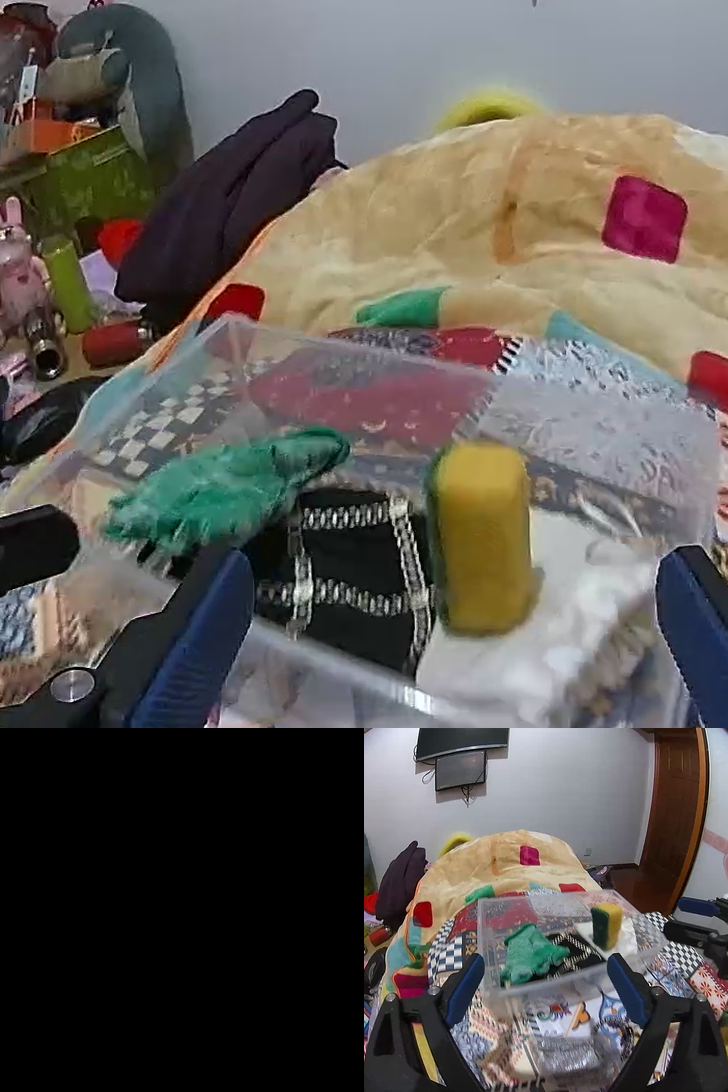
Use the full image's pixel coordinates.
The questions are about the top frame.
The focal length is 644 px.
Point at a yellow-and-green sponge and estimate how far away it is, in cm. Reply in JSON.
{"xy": [479, 549], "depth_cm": 19.8}
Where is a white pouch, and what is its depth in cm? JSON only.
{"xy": [553, 641], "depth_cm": 19.7}
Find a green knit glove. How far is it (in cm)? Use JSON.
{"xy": [221, 495], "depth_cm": 23.9}
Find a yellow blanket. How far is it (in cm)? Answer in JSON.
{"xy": [572, 248], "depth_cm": 63.8}
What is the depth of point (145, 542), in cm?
22.4
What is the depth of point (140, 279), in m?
0.83
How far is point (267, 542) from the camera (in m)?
0.26
